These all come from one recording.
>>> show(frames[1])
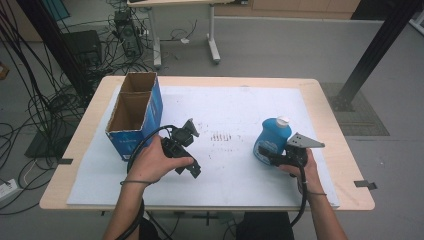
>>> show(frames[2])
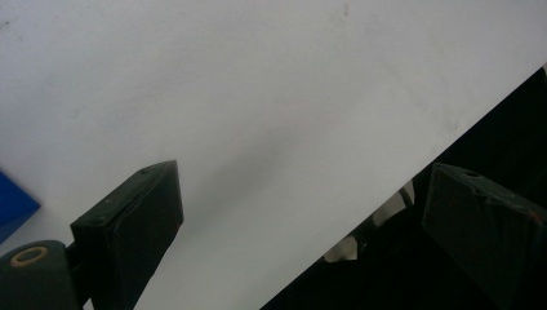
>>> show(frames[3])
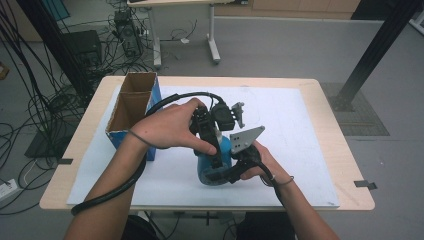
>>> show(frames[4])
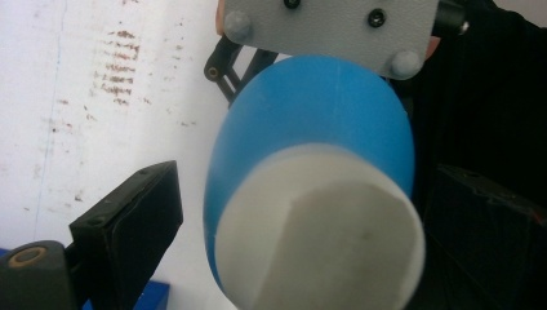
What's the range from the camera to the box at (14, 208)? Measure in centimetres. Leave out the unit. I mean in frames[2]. 14.6
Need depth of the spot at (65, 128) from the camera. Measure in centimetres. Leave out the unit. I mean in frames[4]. 29.2
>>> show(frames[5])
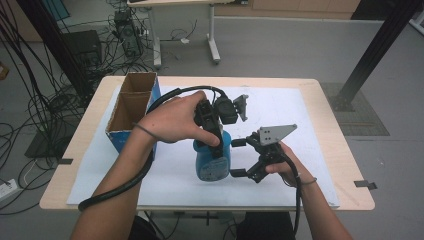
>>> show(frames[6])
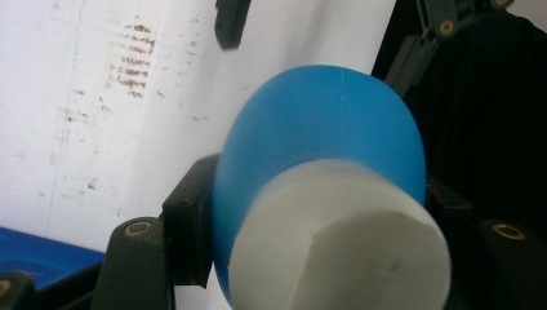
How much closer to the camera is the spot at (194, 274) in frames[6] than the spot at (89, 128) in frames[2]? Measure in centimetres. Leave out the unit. 8.3
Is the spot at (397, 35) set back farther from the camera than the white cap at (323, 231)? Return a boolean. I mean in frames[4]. true
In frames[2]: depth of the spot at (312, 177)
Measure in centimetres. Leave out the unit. 18.6
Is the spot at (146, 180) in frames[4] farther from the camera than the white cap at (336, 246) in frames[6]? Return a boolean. true
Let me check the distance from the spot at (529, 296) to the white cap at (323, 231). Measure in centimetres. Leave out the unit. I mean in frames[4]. 6.3
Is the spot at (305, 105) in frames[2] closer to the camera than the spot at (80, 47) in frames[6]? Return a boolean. true
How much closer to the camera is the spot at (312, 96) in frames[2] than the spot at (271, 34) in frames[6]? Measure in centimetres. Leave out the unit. 10.9
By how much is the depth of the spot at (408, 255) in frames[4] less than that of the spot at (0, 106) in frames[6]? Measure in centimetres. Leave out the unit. 24.8
